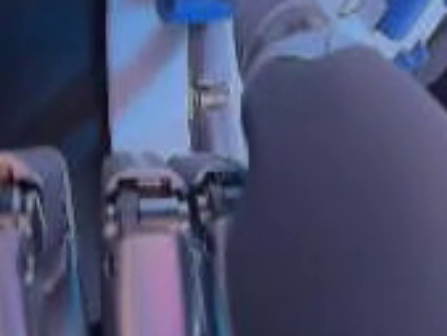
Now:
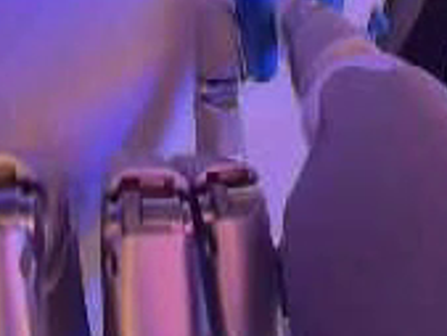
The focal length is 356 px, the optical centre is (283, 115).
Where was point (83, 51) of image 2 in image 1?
out of view
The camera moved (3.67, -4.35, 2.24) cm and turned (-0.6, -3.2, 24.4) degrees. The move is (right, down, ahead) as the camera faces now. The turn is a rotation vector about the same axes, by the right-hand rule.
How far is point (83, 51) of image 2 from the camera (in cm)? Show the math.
Same point in image 1: out of view, so can't triangulate
Depth by eye ≈ 9.4 cm
